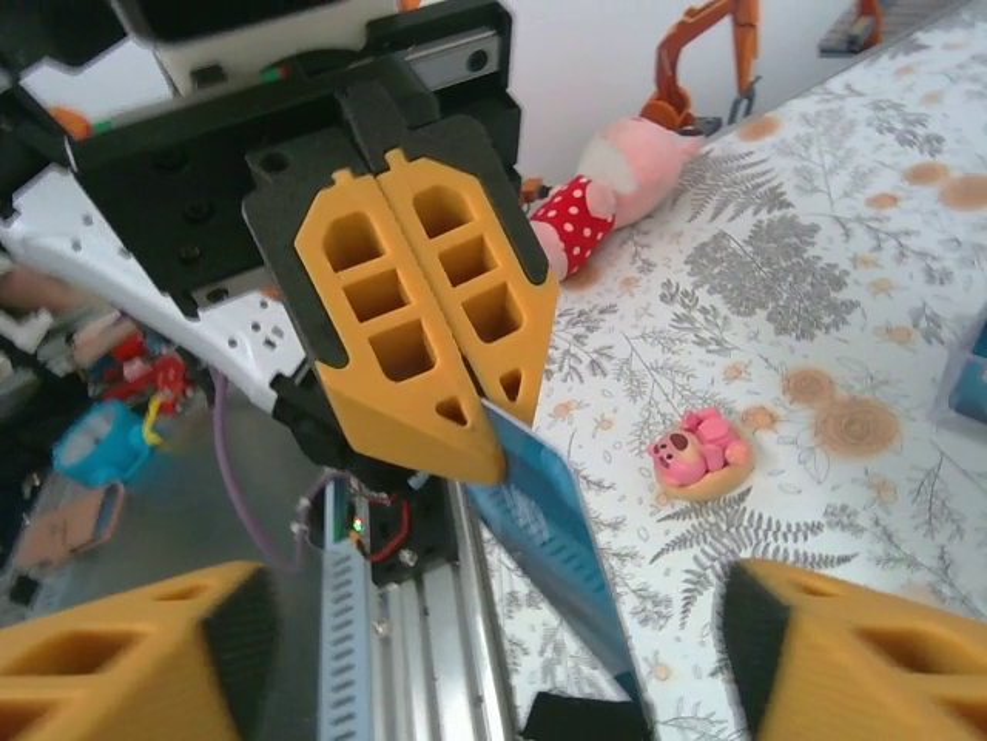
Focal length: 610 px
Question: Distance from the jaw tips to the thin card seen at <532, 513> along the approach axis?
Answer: Roughly 2.4 centimeters ahead of the tips.

